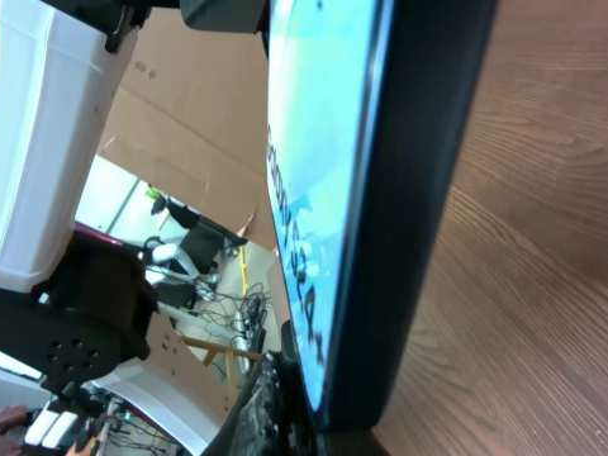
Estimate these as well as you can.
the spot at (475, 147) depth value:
0.612 m
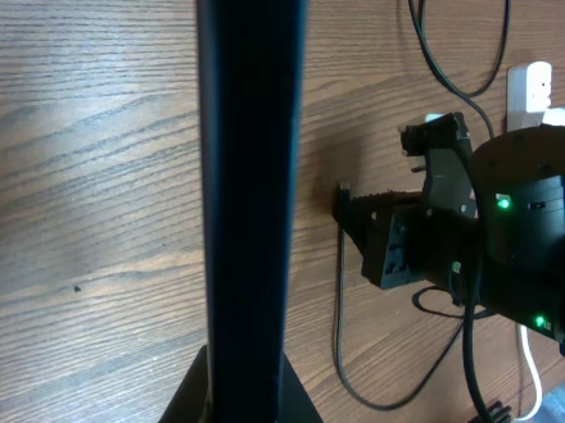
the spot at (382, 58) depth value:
0.419 m
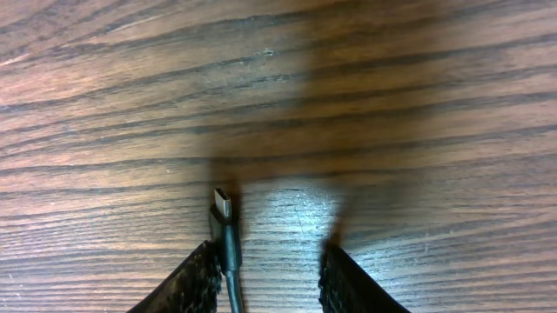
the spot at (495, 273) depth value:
0.088 m
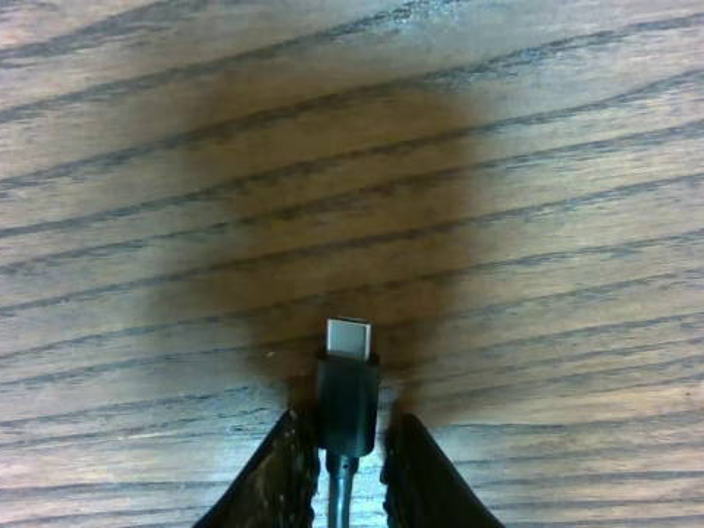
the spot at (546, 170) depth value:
0.082 m
